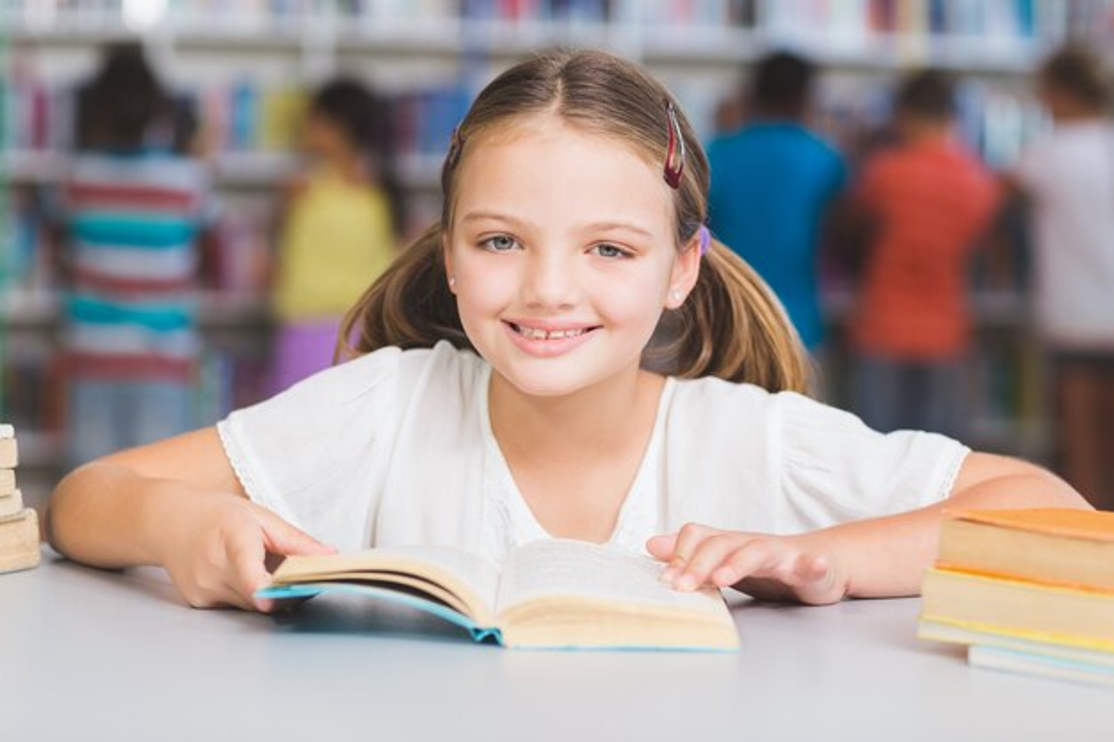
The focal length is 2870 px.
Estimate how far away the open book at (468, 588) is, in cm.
122.5
